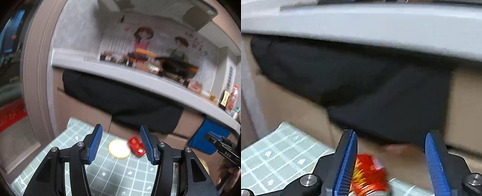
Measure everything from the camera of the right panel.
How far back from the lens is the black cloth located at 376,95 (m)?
0.393 meters
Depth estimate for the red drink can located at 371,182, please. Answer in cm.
40.7 centimeters
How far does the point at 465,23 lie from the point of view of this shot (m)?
0.232 meters
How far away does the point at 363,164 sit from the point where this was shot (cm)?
45.0 centimeters
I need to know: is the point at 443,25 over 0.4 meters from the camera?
no
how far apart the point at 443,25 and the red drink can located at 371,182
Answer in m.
0.300 meters
